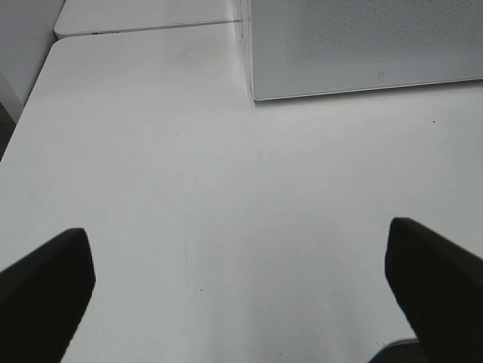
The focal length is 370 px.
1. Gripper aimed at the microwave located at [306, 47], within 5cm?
no
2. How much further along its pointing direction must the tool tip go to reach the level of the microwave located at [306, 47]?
38.8cm in the pointing direction.
